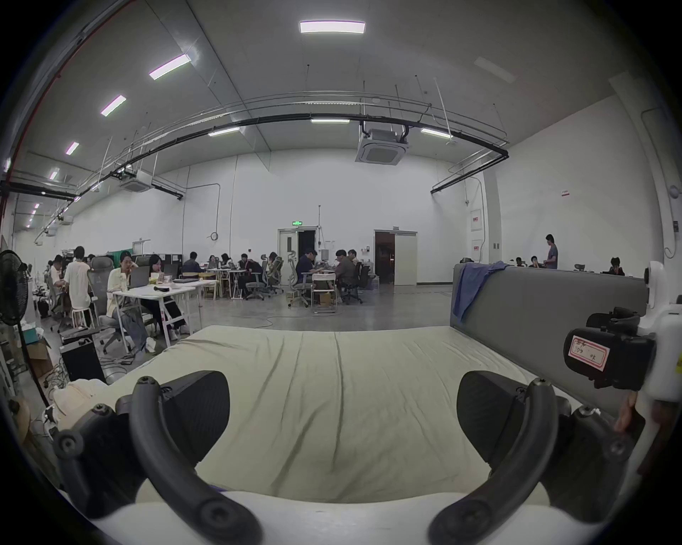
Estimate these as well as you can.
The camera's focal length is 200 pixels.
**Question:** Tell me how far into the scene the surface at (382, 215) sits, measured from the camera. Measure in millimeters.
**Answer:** It's about 7372 mm away.

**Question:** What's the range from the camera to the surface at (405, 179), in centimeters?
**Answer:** It's about 732 cm away.

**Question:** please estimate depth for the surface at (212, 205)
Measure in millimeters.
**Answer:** Roughly 6923 mm from the viewpoint.

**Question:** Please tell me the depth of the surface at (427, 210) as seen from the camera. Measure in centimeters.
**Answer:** Maybe 743 cm.

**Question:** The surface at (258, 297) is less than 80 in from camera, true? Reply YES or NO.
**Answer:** NO

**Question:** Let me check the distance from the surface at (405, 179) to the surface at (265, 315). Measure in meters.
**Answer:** Approximately 7.16 m.

